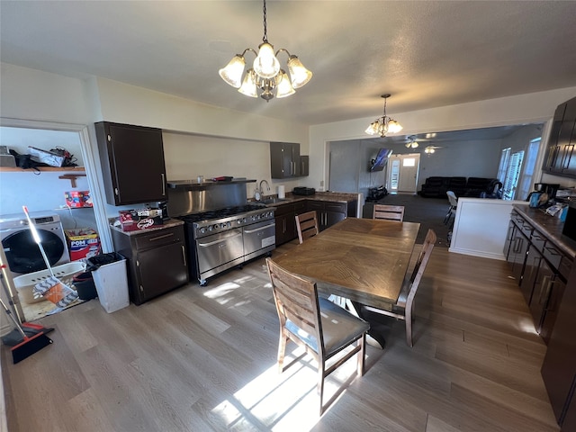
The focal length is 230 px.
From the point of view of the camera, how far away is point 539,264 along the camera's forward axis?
2121mm

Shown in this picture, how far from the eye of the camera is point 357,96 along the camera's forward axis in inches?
118

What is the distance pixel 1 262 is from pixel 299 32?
3256 mm

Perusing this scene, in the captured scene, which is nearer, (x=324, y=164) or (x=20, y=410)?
(x=20, y=410)

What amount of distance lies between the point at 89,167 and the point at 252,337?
248 centimetres

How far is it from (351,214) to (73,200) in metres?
4.93

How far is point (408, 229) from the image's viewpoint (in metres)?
2.42

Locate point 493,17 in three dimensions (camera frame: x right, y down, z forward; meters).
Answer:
(1.27, -1.22, 1.39)

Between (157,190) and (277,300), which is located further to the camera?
(157,190)

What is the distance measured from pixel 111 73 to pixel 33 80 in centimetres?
67

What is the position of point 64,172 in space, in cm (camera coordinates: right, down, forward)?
(-351, -69, 354)

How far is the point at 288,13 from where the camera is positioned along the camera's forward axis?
4.37 ft

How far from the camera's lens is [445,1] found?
1249 millimetres

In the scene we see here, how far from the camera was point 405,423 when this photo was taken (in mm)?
1317

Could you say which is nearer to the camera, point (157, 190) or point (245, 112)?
point (157, 190)

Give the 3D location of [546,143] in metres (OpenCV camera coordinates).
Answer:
(3.49, -0.98, 3.05)

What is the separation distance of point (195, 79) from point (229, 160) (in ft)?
5.46

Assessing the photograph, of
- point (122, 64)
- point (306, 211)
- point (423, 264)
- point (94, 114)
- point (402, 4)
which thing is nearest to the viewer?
point (402, 4)

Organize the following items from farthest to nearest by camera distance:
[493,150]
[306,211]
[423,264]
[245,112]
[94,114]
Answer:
[493,150] > [306,211] > [245,112] > [94,114] > [423,264]

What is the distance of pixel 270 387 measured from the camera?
1565 mm

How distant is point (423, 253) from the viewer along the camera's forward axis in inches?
66.0

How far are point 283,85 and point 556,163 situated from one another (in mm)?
3451

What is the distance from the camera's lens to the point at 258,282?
9.73 ft
